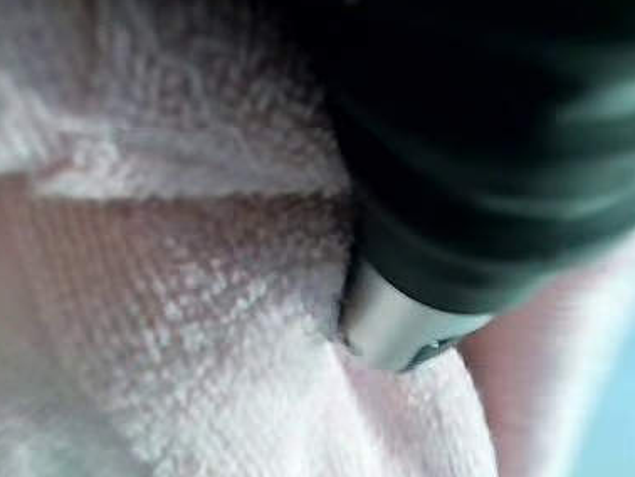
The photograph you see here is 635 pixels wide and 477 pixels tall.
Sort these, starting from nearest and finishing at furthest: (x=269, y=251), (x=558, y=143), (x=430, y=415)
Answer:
(x=558, y=143)
(x=269, y=251)
(x=430, y=415)

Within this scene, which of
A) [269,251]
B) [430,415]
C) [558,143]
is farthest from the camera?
[430,415]

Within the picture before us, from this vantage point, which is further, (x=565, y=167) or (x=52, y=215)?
(x=52, y=215)

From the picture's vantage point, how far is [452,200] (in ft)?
0.228

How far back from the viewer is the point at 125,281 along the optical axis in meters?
0.085

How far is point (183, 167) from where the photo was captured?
7.9cm

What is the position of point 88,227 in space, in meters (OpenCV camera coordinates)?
(-0.039, -0.002, 0.086)

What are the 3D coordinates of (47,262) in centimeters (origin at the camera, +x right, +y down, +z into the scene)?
(-4.9, 0.5, 9.1)

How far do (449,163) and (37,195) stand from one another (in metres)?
0.069

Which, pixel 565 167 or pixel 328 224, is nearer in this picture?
pixel 565 167

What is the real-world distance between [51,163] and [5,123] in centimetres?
1.3

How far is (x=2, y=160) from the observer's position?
9.1 cm

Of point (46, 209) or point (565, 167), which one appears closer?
point (565, 167)

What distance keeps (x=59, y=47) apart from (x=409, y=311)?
0.066m

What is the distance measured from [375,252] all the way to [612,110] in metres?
0.035

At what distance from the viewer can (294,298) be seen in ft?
0.277

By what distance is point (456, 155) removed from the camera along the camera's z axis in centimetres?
6.4

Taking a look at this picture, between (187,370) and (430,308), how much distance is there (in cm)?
4.0

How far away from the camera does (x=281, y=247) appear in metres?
0.084

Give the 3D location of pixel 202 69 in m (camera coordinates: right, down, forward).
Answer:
(-0.017, -0.024, 0.075)

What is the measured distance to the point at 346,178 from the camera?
3.29 inches

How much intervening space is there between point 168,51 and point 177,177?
1.9 centimetres

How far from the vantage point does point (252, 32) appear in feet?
0.249
